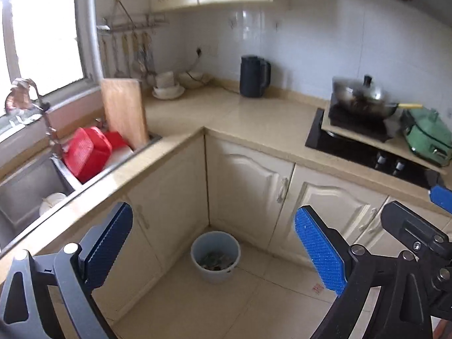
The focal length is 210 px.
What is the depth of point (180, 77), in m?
1.34
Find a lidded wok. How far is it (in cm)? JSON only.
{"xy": [360, 98], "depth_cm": 60.4}
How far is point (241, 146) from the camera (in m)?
0.83
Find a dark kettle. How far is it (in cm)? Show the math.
Position in the image: (254, 81)
Edge pixels: (254, 98), (256, 55)
Size in the image = sqrt((256 - 254)^2 + (98 - 55)^2) = 43 px
Physical size ≈ 24.9 cm
Distance = focal length * physical size / size in the image = 210 * 24.9 / 43 = 121.6 cm
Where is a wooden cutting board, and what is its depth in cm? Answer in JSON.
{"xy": [125, 111], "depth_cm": 82.9}
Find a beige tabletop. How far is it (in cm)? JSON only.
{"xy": [245, 118], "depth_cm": 97.9}
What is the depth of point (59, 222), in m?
0.46
